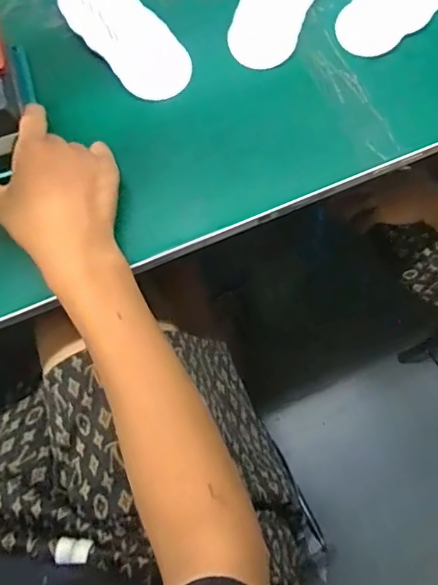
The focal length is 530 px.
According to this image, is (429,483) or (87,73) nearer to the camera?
(87,73)

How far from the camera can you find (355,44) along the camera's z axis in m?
0.484

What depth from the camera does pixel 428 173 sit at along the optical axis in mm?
685

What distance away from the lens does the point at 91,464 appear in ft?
1.578

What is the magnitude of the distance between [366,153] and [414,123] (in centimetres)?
5.8

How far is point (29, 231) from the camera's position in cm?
41.0

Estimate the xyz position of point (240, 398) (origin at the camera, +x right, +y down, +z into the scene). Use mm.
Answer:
(28, 121, 626)

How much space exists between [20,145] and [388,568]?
106.3 cm

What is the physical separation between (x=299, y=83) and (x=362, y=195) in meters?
0.283

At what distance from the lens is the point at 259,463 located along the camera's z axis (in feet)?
1.841

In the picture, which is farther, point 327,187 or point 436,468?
point 436,468

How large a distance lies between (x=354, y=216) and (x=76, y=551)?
1.740ft

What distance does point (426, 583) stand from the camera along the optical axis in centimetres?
119.4

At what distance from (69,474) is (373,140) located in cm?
40.1

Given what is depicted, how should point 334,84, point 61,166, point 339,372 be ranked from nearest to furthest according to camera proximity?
point 61,166
point 334,84
point 339,372

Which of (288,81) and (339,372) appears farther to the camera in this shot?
(339,372)

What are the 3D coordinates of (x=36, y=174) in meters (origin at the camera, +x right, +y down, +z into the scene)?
(-0.132, -0.089, 0.416)

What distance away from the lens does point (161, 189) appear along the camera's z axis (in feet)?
1.531

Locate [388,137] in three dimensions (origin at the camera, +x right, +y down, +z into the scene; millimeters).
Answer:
(150, -137, 444)

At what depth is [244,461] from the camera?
1.768 feet

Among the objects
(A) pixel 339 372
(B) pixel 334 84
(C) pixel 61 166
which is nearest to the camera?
(C) pixel 61 166

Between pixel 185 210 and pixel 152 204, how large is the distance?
32 millimetres

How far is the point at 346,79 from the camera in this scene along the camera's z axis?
47.6cm
